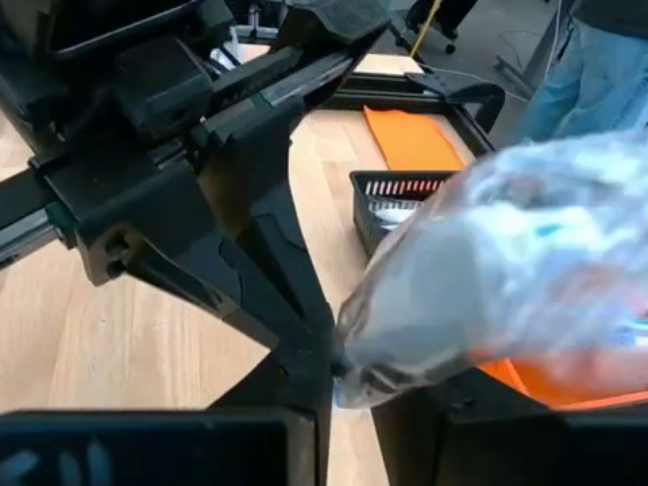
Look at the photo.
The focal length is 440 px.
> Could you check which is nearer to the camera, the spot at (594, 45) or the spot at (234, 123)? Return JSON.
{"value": "spot at (234, 123)"}
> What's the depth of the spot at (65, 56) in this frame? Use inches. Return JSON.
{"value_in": 3.8}
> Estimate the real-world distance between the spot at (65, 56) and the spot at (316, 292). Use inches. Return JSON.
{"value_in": 3.5}
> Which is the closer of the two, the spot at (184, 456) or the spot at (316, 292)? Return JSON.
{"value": "spot at (184, 456)"}
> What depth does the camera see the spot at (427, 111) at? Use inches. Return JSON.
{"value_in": 24.0}
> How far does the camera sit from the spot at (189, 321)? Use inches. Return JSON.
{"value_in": 12.6}
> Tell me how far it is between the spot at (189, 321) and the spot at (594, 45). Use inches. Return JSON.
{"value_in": 65.3}
